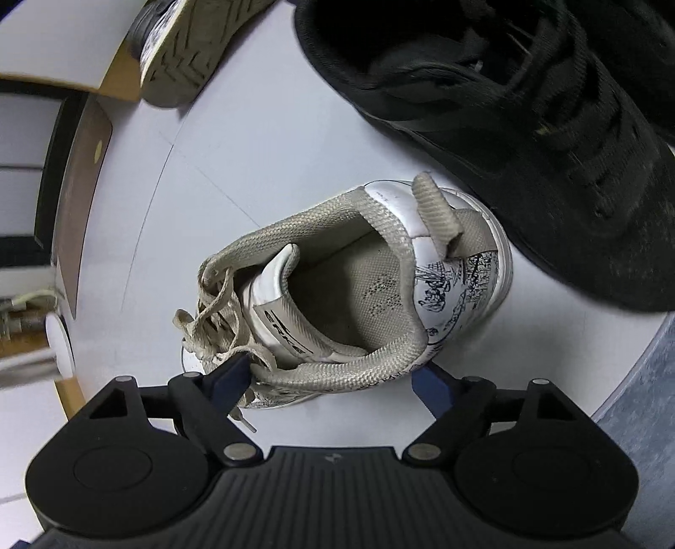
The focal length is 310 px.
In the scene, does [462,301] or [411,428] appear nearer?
[462,301]

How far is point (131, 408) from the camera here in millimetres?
67

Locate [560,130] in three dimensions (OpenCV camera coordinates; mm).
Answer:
(88, -62, 90)

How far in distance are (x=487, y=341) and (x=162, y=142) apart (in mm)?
462

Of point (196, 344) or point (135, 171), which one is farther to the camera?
point (135, 171)

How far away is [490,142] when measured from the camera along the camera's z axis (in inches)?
4.64

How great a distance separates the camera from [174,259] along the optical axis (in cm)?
35.2

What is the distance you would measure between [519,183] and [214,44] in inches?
14.13

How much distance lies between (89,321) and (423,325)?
0.79 metres

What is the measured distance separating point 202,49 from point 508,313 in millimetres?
407

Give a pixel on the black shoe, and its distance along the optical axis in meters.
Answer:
(527, 110), 0.089 meters

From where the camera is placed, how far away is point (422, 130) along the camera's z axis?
0.456ft

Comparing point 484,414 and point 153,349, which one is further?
point 153,349

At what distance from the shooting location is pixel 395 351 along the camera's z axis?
0.372 feet

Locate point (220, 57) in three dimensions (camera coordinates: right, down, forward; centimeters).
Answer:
(-14.3, -28.2, 29.0)

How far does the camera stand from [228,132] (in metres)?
0.29

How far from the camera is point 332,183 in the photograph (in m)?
0.24

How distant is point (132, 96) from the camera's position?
1.327 feet
